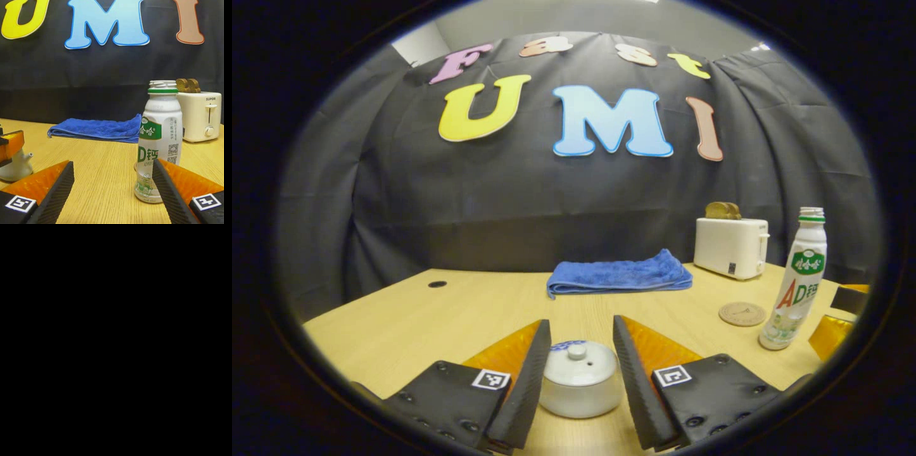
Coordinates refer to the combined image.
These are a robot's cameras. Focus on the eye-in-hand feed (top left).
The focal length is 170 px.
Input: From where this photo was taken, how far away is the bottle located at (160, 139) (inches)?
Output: 7.2 in.
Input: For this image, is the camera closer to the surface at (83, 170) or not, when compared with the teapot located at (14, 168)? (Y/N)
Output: N.
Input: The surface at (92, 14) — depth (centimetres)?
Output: 58.9 cm.
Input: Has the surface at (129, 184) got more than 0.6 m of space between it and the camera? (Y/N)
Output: N.
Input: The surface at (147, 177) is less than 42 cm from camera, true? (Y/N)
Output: Y.
